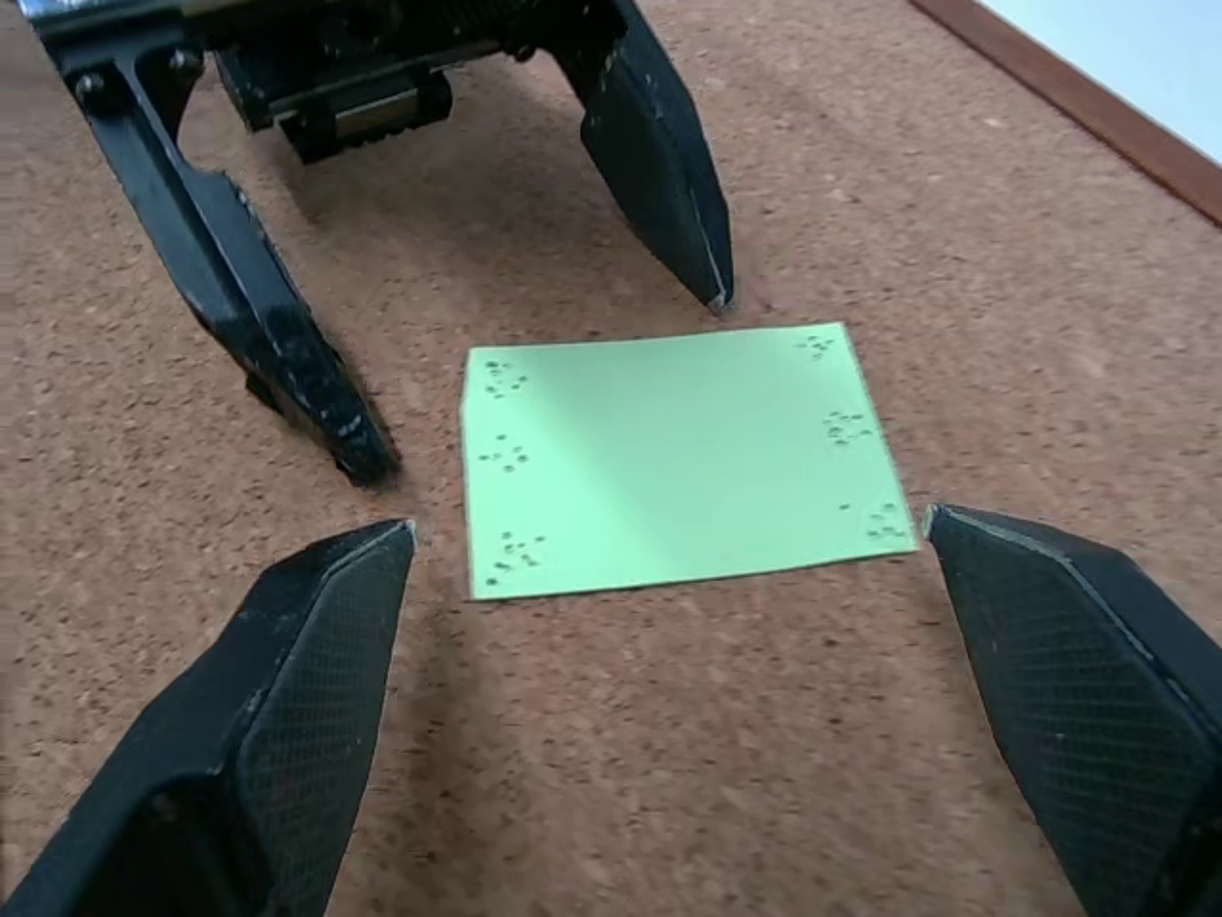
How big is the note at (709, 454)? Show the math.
Actual size: about 7.5 cm
Edge pixels: (465, 476), (884, 439)
Size in pixels = sqrt((884 - 465)^2 + (476 - 439)^2) = 421 px
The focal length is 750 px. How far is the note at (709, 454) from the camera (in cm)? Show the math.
Depth = focal length * actual size / size in pixels = 750 * 7.5 / 421 = 13.4 cm
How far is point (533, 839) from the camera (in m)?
0.098
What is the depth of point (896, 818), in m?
0.101
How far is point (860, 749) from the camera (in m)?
0.106
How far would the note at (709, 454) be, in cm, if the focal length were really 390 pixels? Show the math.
Depth = focal length * actual size / size in pixels = 390 * 7.5 / 421 = 6.9 cm
